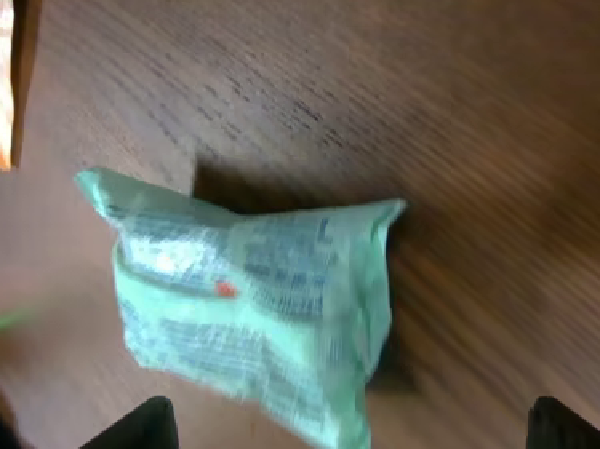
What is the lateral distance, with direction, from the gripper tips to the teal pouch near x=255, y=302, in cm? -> 2.2 centimetres to the left.
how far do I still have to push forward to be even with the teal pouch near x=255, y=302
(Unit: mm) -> Around 38 millimetres to go.
